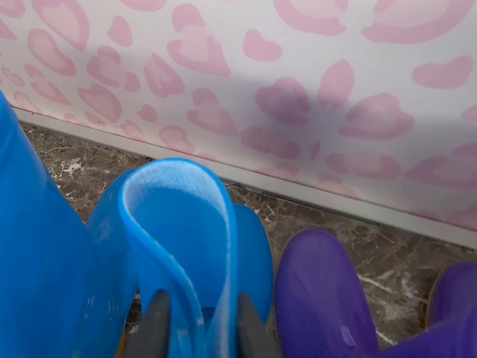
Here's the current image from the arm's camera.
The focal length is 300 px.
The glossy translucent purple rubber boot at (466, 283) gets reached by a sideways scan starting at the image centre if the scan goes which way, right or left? Right.
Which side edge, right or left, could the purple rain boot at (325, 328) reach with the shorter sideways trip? Right.
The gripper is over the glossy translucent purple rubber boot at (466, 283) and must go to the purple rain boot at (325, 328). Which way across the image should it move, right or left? Left.
